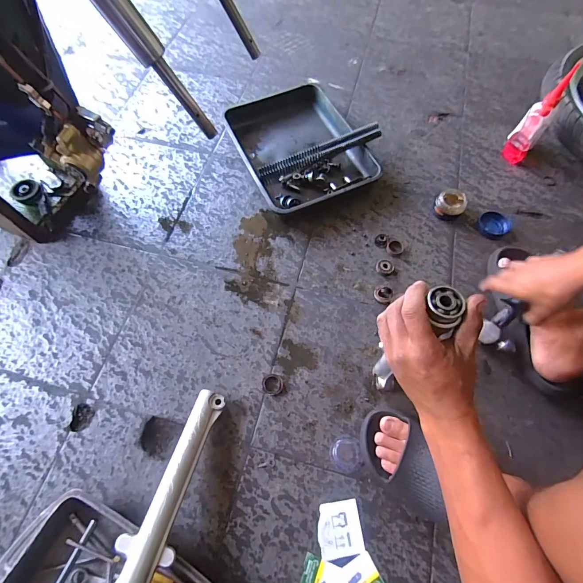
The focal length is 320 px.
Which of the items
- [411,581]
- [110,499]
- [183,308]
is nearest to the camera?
[411,581]

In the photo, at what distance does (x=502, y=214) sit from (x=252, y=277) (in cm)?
56.7

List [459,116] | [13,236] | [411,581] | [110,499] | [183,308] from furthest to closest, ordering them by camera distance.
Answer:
[459,116], [13,236], [183,308], [110,499], [411,581]

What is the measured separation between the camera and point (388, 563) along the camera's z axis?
0.46 meters

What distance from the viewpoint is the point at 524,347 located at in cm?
57.1

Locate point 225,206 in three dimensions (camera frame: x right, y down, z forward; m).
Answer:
(-0.150, -0.194, 0.736)

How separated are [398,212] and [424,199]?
0.236 ft

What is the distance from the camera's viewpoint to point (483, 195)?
2.421 ft

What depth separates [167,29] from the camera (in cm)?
102.5

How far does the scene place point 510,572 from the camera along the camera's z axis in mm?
261

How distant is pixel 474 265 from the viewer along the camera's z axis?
0.67 meters

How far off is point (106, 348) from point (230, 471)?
12.50 inches

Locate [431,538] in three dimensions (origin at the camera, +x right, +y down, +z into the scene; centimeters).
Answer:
(20.6, 36.3, 47.7)

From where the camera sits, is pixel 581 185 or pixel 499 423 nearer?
pixel 499 423

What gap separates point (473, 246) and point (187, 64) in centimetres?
93.9

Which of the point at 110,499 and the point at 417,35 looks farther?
the point at 417,35

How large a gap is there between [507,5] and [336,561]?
5.185ft

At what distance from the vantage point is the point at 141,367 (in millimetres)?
585

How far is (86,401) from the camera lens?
56.2 cm

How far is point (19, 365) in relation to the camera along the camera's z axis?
586 millimetres

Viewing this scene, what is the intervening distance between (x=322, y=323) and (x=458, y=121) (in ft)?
2.21

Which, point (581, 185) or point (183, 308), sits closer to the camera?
point (183, 308)

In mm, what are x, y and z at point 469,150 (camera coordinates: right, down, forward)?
(440, -347, 799)
